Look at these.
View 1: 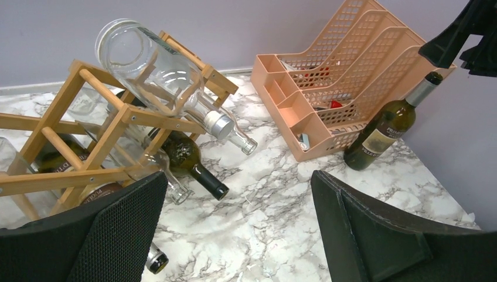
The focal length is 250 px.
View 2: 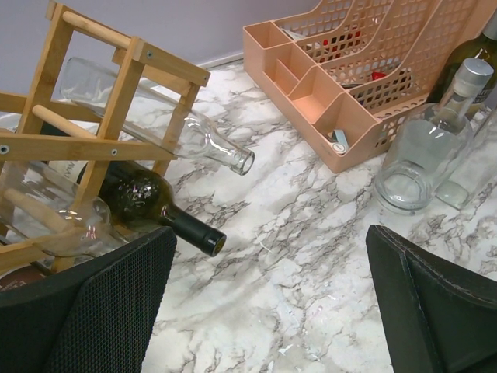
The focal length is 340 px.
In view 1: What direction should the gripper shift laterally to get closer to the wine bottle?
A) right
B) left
B
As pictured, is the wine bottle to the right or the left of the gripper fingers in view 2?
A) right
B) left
A
